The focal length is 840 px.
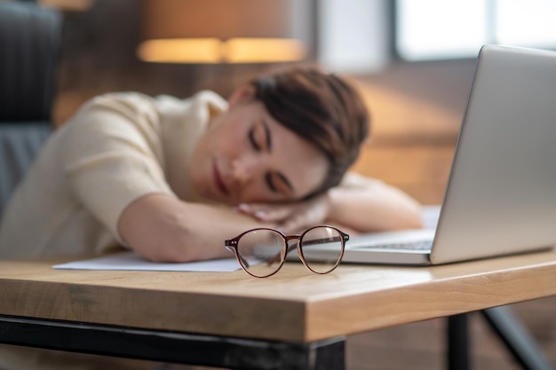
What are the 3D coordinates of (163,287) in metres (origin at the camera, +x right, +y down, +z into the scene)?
(-0.10, 0.09, 0.71)

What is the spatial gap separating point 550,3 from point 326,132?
1330 millimetres

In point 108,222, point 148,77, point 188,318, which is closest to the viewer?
point 188,318

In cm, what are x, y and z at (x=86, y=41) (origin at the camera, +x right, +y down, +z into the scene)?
(-71, -53, 313)

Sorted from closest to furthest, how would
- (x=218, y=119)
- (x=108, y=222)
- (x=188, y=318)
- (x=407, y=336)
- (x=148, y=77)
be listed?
(x=188, y=318) < (x=108, y=222) < (x=218, y=119) < (x=407, y=336) < (x=148, y=77)

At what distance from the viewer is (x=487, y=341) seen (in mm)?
2283

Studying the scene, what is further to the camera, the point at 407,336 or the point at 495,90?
the point at 407,336

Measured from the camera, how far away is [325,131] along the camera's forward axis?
1.29 meters

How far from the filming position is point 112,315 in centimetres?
72

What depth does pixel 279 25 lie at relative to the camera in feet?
7.89

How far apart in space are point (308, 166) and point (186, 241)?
0.34 meters

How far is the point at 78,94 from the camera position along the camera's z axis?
3113mm

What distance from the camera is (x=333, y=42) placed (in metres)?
2.71

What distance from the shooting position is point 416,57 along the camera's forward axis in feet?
8.55

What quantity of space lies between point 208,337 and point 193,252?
0.37 meters

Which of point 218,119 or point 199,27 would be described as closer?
point 218,119

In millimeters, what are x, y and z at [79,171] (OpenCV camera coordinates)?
(-281, -19, 1196)

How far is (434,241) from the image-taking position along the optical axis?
89cm

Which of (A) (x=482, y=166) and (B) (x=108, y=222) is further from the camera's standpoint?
(B) (x=108, y=222)

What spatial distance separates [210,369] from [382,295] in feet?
4.73

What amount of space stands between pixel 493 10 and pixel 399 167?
53 centimetres

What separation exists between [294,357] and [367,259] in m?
0.34

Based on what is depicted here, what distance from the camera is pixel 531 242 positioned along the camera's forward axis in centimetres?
104
